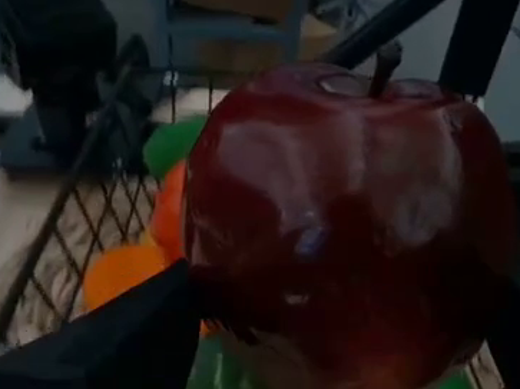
1. What gripper opening do I need for the apple at (345, 235) (cm)?
Approx. 6.7 centimeters.
2. Estimate how far from the lens the apple at (345, 235) is. [cm]
Approx. 7.7 centimeters.
